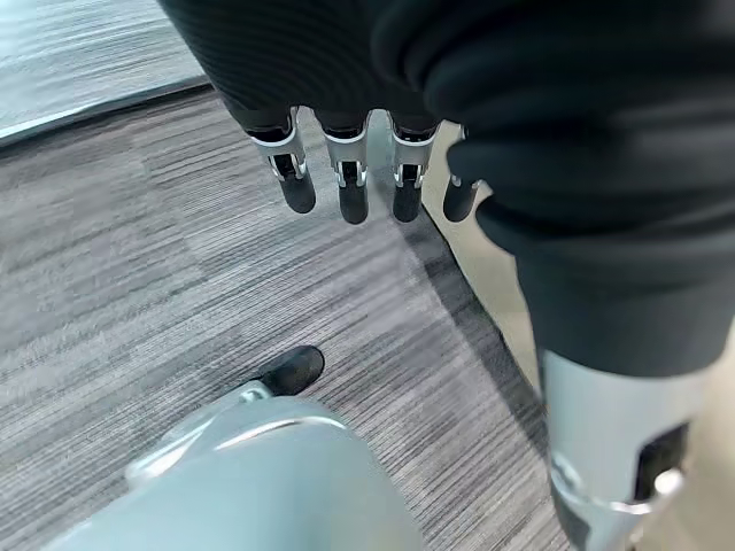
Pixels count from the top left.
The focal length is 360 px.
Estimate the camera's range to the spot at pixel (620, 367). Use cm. 6.1 cm.
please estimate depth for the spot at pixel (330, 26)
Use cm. The camera is 6.4 cm from the spot at pixel (330, 26).
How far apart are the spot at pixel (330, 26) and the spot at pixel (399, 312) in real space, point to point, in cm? They're about 58.2 cm apart.
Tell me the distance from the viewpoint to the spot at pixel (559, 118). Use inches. It's roughly 1.9 in from the lens.
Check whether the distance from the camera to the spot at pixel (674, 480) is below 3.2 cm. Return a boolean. false
